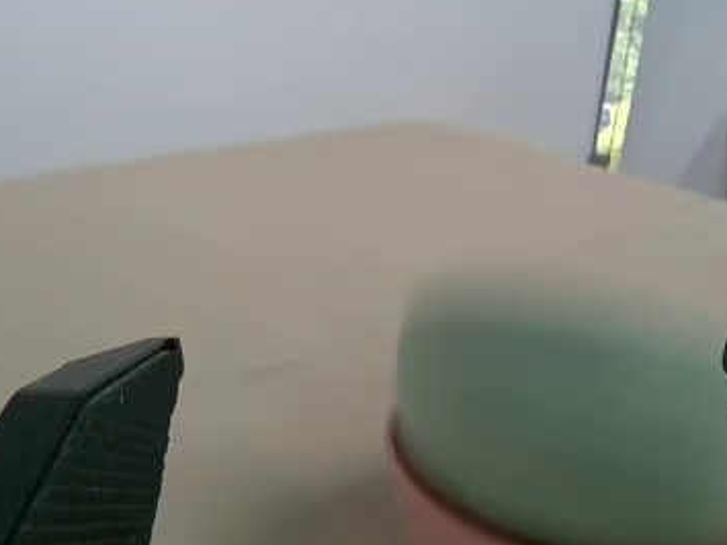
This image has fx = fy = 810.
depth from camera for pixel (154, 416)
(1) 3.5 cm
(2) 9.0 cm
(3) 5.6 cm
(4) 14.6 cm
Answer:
(2)
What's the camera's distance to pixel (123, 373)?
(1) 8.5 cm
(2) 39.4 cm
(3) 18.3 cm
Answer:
(1)
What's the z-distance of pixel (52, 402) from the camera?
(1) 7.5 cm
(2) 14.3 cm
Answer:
(1)
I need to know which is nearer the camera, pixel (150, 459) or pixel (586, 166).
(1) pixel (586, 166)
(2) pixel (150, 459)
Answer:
(2)
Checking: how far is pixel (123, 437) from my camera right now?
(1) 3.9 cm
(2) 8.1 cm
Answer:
(2)
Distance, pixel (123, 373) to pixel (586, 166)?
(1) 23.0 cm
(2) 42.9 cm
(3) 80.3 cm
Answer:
(3)
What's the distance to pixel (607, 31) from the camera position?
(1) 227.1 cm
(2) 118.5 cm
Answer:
(2)
